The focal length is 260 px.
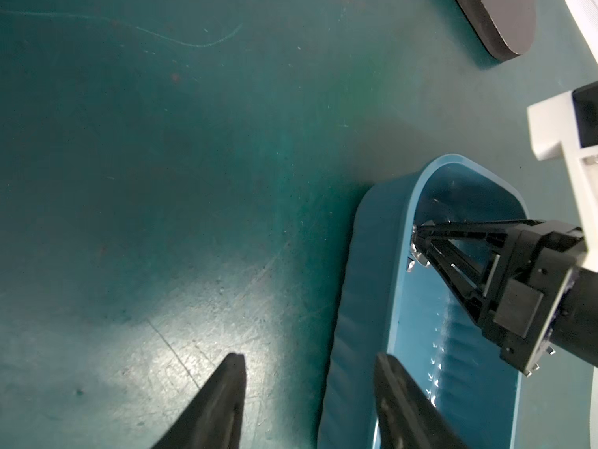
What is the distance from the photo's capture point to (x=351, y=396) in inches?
6.20

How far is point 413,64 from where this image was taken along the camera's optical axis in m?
0.23

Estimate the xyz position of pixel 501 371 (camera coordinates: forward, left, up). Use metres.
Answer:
(0.219, -0.174, -0.118)

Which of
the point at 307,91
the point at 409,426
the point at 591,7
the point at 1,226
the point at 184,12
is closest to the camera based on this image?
the point at 409,426

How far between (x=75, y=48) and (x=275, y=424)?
226 millimetres

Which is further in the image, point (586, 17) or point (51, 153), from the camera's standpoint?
point (586, 17)

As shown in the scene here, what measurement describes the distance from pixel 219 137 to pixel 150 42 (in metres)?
0.05

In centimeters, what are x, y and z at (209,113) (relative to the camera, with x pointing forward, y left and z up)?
(15.6, 5.1, 6.0)

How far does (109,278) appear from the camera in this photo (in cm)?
13.7

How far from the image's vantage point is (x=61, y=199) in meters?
0.13

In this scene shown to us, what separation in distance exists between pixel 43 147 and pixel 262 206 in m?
0.10

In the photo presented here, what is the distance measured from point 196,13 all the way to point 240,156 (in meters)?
0.08

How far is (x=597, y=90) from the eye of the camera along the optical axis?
0.368ft

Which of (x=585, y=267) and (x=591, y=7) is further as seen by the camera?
(x=591, y=7)

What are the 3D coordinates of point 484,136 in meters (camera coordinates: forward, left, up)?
(0.287, -0.211, 0.094)

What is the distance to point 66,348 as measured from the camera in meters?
0.13

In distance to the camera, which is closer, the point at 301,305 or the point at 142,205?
the point at 142,205

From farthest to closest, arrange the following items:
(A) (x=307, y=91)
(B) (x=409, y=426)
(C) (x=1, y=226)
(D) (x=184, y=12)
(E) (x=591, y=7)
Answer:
(E) (x=591, y=7) → (A) (x=307, y=91) → (D) (x=184, y=12) → (C) (x=1, y=226) → (B) (x=409, y=426)

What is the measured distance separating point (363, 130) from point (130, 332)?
0.641ft

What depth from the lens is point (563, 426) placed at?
0.40 metres

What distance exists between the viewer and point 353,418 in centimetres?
15.3

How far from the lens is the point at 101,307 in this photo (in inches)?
5.34

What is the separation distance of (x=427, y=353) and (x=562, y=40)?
1.604 feet
